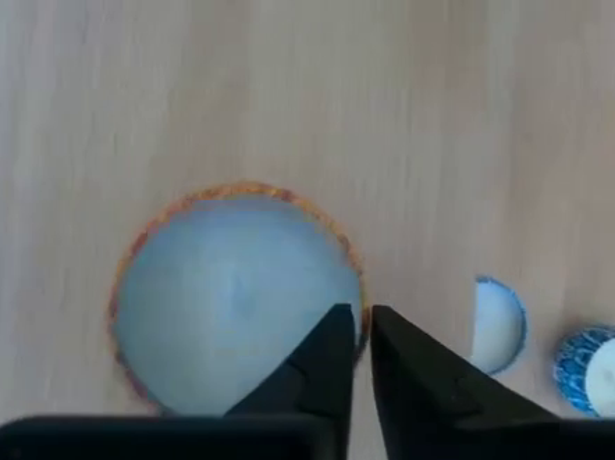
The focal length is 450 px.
The gripper must shift which way to line up with the blue-patterned holder at pixel (580, 346), left or right? Answer in a sentence.
Aligning the TCP with the blue-patterned holder at pixel (580, 346) requires a shift to the right.
distance from camera to the blue-patterned holder at pixel (580, 346)? [inches] Answer in a sentence.
The blue-patterned holder at pixel (580, 346) has a depth from the camera of 11.2 inches.
From what the wrist cam shows, up or down to be dead-on the blue-patterned holder at pixel (580, 346)? Answer in a sentence.
In this camera frame, the fingers aim at the blue-patterned holder at pixel (580, 346) once they move down.
